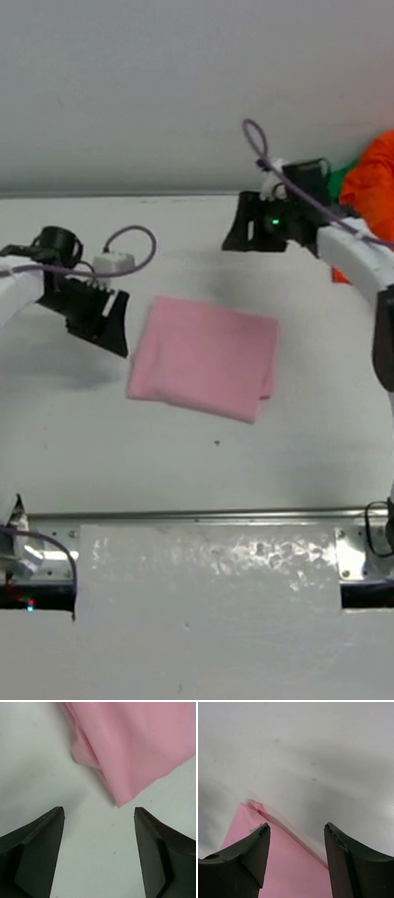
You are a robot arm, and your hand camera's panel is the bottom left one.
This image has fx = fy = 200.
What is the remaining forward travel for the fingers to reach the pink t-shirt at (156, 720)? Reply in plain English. The approach depth from the fingertips to the pink t-shirt at (156, 720) is about 12 centimetres.
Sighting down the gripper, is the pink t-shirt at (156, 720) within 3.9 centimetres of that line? No
